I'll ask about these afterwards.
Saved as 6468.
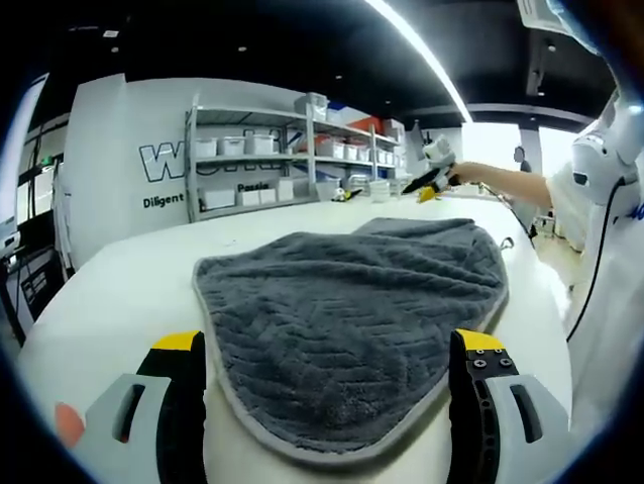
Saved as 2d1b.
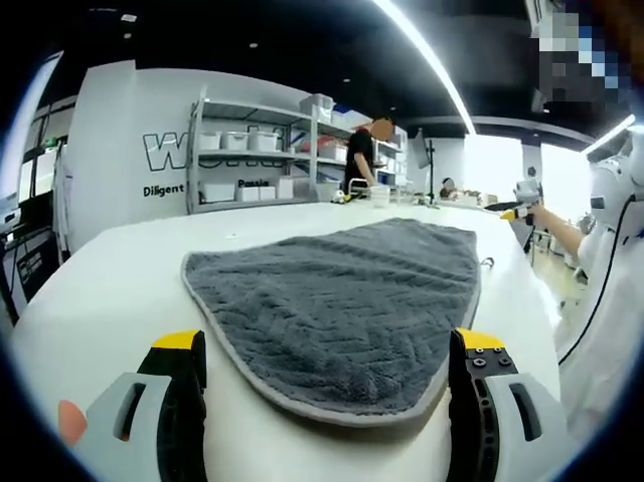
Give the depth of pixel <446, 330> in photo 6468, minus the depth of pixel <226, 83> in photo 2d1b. -193.6 cm.
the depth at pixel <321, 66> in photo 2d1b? 228.0 cm.
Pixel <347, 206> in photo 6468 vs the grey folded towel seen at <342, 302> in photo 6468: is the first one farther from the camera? Yes.
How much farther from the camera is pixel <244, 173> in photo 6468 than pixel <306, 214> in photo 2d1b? 183.3 cm.
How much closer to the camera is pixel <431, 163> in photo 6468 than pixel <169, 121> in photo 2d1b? 121.6 cm.
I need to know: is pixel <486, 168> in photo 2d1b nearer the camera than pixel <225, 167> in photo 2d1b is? No.
